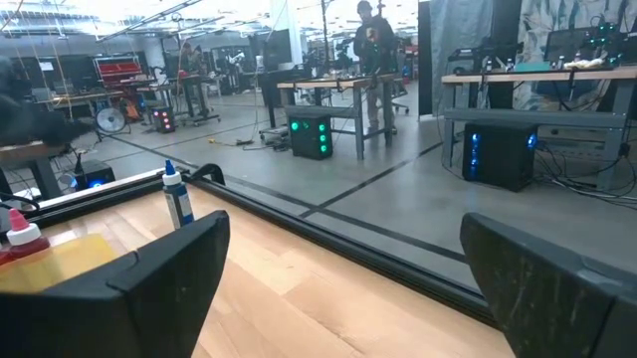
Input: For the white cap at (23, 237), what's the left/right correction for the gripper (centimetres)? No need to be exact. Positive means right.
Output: -35
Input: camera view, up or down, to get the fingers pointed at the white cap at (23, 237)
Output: down
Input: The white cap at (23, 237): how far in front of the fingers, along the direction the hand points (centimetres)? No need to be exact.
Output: 23
